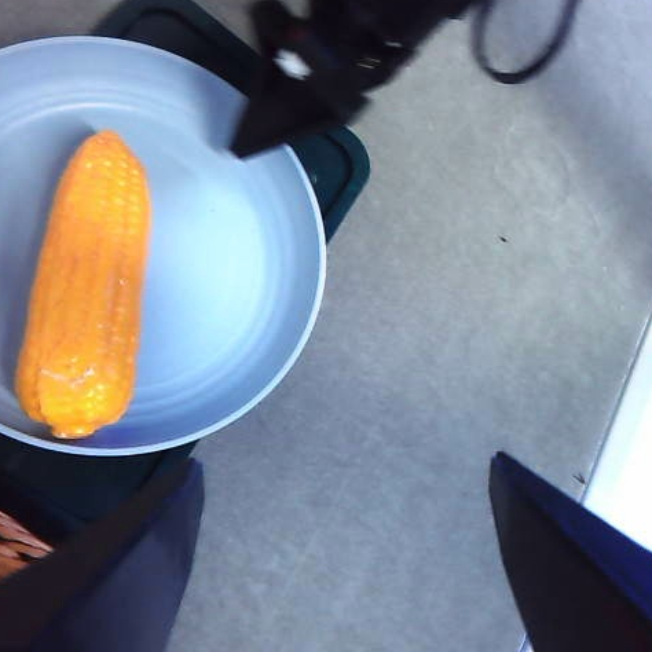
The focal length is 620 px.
If the corn were pushed sideways toward the image's middle, would it go right or left? Right.
Suppose a robot must pull the corn, not push it, so it ends up further off-centre in the image. Which side of the corn should the gripper hold, left or right? Left.
